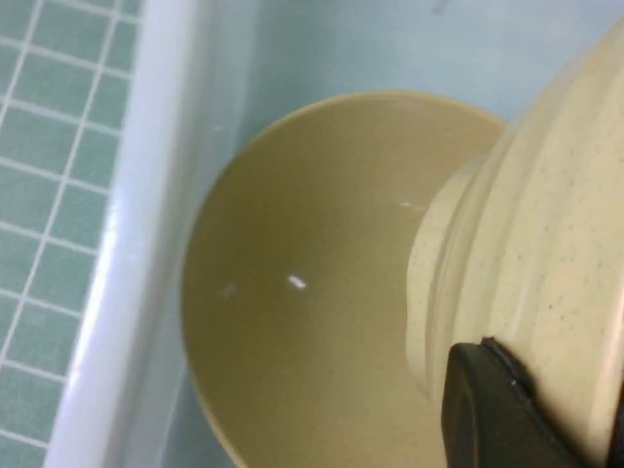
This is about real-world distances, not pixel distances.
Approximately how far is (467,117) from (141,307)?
186 millimetres

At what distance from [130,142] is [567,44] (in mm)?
329

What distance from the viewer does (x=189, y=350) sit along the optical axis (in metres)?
0.260

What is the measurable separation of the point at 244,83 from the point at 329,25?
76 mm

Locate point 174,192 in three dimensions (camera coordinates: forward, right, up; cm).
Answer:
(24.6, -5.8, 1.8)

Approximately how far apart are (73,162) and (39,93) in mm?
50

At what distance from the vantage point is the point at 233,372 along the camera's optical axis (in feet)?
0.904

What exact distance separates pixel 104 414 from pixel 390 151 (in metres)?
0.192

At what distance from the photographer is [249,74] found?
1.247 feet

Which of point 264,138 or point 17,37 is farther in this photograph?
point 17,37

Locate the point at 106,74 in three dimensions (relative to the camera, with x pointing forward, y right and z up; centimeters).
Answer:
(37.5, -13.2, 10.3)

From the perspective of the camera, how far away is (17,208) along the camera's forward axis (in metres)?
0.357

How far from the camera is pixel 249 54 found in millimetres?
376

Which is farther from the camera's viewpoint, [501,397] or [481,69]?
[481,69]

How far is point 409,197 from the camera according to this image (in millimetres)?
331

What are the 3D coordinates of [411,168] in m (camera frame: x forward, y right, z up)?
(0.322, 0.054, 0.035)

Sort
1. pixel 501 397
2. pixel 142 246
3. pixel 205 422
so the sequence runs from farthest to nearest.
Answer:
pixel 205 422, pixel 142 246, pixel 501 397

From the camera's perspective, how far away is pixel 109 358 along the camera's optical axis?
21.5 centimetres

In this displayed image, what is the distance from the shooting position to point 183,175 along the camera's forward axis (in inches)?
10.07

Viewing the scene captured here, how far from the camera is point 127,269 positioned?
22.2 centimetres

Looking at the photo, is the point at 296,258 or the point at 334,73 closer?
the point at 296,258

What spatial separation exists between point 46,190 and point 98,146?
4.2 cm

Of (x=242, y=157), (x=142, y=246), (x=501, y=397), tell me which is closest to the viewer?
(x=501, y=397)
